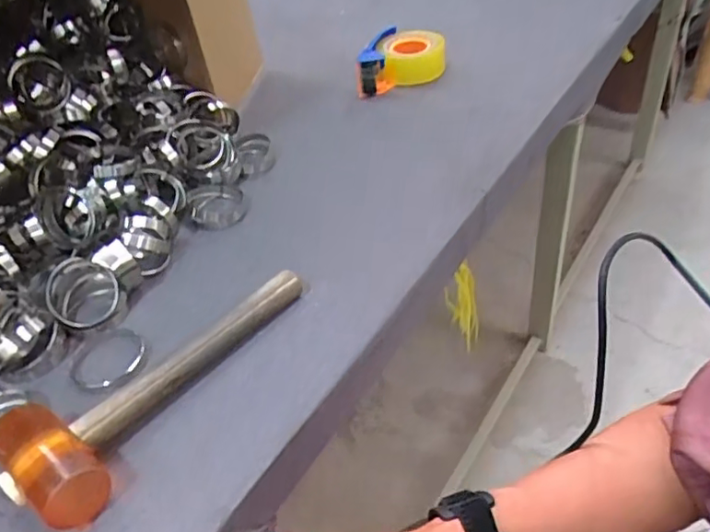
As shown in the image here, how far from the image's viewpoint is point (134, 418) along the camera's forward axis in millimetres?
492

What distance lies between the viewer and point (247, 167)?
0.808 m

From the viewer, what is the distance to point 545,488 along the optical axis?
1.192 ft

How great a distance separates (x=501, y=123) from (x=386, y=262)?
0.375 m

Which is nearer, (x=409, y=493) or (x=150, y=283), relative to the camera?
(x=150, y=283)

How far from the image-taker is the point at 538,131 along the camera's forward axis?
0.853 meters

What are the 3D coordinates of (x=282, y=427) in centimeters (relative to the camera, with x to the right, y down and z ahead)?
(-6.4, 14.1, 51.1)

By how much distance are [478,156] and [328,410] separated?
0.761m

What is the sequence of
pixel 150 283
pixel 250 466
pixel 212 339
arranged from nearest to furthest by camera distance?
pixel 250 466 < pixel 212 339 < pixel 150 283

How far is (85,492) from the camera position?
439mm

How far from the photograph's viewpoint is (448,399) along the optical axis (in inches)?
53.32

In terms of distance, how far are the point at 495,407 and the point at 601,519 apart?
37.44 inches

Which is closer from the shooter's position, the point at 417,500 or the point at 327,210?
the point at 327,210

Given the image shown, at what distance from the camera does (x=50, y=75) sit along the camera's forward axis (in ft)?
2.487

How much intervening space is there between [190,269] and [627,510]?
0.511 m

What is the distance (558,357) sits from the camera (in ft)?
4.403

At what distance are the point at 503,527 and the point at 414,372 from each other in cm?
98.5

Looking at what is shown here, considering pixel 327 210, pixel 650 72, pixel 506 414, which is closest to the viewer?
pixel 327 210

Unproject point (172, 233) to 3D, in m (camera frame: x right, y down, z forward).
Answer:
(-0.211, -0.038, 0.680)

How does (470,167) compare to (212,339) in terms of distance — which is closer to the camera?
(212,339)

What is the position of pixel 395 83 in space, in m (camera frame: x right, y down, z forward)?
(0.070, -0.313, 0.999)

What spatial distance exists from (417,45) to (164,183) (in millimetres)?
511

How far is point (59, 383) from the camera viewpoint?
1.819ft
